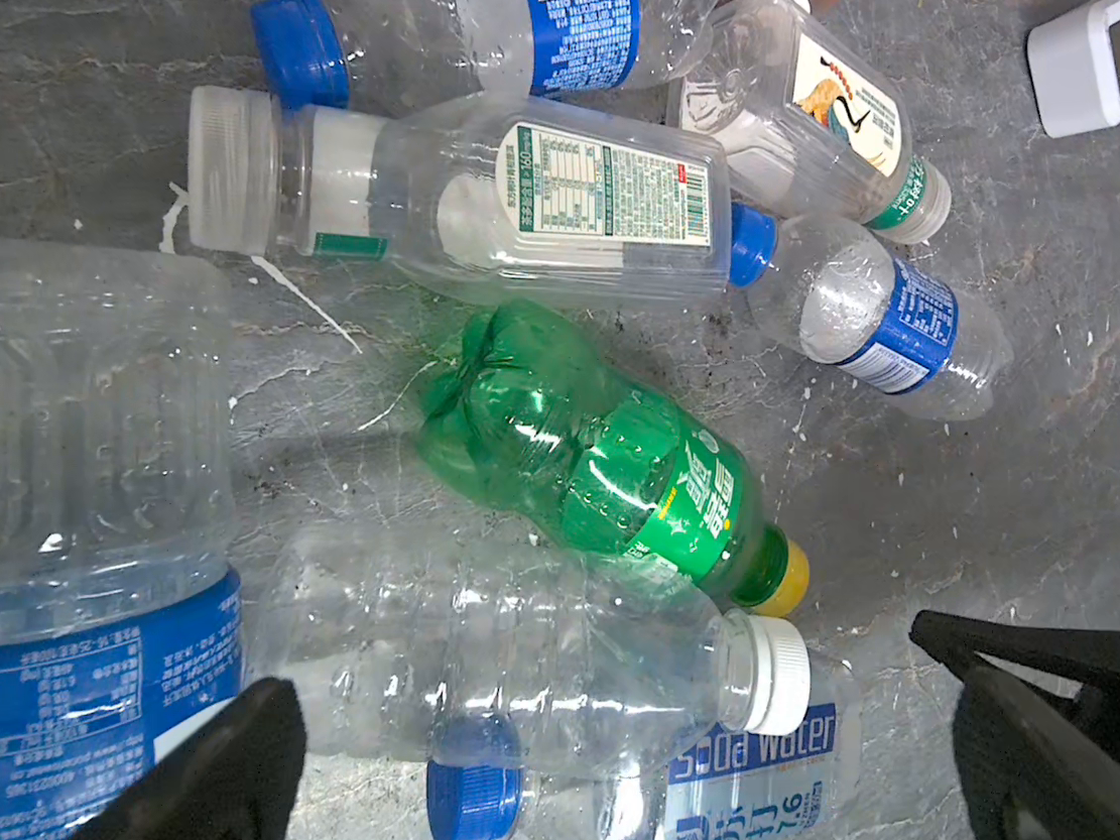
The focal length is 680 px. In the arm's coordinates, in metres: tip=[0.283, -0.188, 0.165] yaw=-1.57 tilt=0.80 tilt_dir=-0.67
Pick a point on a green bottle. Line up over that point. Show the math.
Green bottle: at (600, 465)
Going straight down, the gripper lands at: (372, 557)
Offset right in the picture ≈ 0.052 m
Offset up in the picture ≈ 0.029 m
Picture right, in the arm's axes = (cos(yaw), sin(yaw)) = (cos(-1.57), sin(-1.57)) = (0.001, -1.000)
Picture up, in the arm's axes = (-sin(yaw), cos(yaw)) = (1.000, 0.001)
Move = offset right × picture right + offset up × picture up = 0.052 × (0.001, -1.000) + 0.029 × (1.000, 0.001) = (0.029, -0.052) m
New position = tip + move = (0.283, -0.188) + (0.029, -0.052) = (0.312, -0.240) m
Distance to move = √(0.029² + (-0.052)²) = 0.060 m
Lined up already (within 0.02 m)? 0.060 ≥ 0.02, so no
